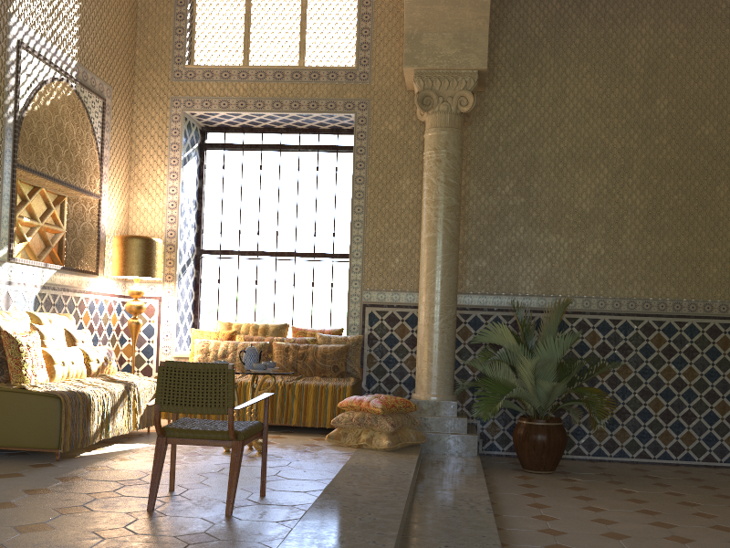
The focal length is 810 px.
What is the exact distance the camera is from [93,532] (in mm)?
5687

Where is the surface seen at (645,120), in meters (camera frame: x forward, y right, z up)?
(12.60, 4.34, 2.37)

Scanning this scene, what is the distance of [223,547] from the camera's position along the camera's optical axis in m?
5.39

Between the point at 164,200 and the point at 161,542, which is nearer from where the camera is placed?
the point at 161,542

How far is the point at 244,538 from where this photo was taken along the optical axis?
5.65 meters

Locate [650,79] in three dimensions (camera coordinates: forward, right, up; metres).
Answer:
(12.64, 4.42, 3.01)

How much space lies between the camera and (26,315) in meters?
9.83

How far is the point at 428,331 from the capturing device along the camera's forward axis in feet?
38.7

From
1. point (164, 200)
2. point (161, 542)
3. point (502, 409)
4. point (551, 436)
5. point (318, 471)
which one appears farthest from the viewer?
point (164, 200)

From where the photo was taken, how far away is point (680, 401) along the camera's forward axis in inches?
481

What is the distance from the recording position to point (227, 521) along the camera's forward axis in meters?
6.12

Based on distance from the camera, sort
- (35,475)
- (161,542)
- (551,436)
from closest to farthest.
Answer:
1. (161,542)
2. (35,475)
3. (551,436)

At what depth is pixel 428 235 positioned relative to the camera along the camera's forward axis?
39.2ft

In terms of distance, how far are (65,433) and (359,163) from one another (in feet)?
21.3

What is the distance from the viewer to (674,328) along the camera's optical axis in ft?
40.4

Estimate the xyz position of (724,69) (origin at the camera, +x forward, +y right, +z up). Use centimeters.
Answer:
(1253, 551, 312)

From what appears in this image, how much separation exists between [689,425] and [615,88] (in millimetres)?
5324

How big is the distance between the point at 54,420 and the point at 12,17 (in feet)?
16.0

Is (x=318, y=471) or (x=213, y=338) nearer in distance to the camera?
(x=318, y=471)

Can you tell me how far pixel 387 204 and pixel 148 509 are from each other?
748cm

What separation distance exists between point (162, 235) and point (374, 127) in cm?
385

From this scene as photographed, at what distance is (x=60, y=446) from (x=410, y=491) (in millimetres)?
3697

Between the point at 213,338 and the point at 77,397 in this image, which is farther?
the point at 213,338
